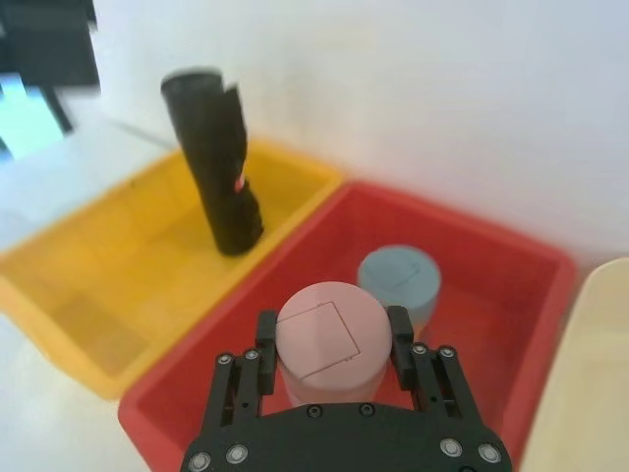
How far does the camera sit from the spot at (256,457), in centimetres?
10 cm.

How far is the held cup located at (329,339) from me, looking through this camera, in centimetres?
16 cm.

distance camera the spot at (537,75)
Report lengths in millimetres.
229 mm.

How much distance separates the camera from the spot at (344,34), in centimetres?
29 cm.

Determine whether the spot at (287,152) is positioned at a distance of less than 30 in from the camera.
Yes.

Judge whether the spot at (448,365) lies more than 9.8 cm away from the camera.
Yes.

